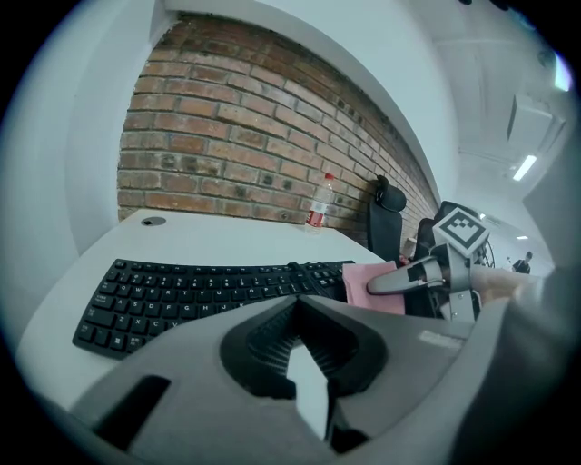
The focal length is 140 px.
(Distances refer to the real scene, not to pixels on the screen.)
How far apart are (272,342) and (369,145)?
83.8 centimetres

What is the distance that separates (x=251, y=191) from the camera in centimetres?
44.6

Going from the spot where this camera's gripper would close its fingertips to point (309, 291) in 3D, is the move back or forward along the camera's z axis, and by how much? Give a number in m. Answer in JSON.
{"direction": "forward", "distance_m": 0.075}

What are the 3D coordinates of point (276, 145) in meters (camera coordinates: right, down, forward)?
(-0.063, -0.291, 0.419)

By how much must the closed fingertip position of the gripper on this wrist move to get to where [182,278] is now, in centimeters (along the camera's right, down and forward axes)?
(-14.4, 0.3, 2.4)

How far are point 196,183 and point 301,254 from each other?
1.242ft

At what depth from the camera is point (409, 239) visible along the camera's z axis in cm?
139.5

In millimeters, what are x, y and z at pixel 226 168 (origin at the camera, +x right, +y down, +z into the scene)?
(-213, -197, 380)

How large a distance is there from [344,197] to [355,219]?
0.176 metres

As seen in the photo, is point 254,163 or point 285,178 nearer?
point 254,163

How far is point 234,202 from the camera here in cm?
43.5

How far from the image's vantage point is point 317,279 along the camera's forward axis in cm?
21.8

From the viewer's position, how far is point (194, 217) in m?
0.358

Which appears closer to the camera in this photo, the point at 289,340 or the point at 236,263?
the point at 289,340

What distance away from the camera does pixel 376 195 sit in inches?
27.64

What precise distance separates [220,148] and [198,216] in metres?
0.219

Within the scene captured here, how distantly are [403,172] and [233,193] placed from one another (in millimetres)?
1151

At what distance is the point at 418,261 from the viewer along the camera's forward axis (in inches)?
5.63

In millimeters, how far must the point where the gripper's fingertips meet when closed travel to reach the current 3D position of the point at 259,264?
166

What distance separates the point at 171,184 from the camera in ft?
1.046

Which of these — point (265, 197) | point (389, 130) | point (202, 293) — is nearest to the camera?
point (202, 293)

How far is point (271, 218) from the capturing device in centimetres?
52.0

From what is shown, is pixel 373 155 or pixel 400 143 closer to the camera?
pixel 373 155

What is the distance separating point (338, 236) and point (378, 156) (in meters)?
0.532

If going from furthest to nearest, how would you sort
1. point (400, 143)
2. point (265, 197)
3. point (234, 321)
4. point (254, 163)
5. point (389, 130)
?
point (400, 143)
point (389, 130)
point (265, 197)
point (254, 163)
point (234, 321)

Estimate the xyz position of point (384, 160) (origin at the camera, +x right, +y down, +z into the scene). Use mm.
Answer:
(536, -428, 686)

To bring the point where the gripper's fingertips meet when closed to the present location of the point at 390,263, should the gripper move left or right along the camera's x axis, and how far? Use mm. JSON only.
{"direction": "right", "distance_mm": 148}
